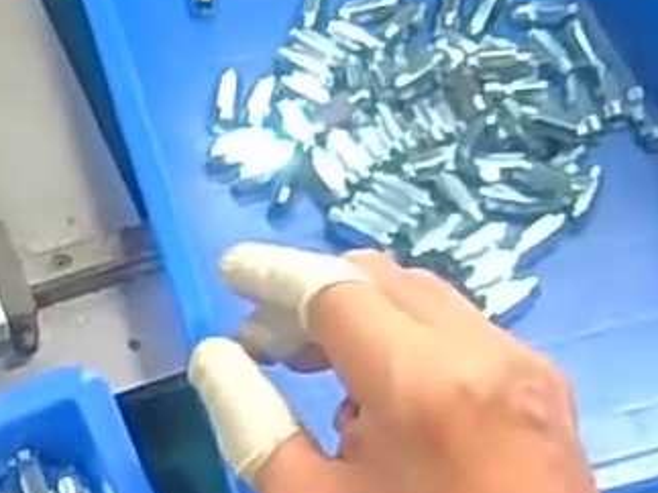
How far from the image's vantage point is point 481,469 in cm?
35.4

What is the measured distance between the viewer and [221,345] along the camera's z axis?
0.389 meters

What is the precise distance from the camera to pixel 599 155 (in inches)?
21.77

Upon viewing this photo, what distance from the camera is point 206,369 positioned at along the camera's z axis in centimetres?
38.6

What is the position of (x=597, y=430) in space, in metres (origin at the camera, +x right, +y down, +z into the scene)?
(0.097, 0.066, 0.499)

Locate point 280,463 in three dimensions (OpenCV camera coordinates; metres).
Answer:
(-0.014, 0.059, 0.370)

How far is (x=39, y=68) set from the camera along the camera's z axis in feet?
1.734

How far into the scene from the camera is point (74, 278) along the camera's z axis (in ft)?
1.542

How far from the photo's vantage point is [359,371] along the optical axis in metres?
0.361

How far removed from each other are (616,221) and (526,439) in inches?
7.82

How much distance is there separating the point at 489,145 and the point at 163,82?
0.138 m

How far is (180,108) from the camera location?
0.552m

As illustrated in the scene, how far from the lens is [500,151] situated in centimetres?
54.9

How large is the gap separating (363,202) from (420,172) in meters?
0.028

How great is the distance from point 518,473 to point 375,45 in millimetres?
265

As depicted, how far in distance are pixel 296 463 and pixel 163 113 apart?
22.3 cm

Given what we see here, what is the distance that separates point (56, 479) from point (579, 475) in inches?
6.74

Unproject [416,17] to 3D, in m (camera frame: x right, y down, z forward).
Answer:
(0.039, -0.102, 0.592)
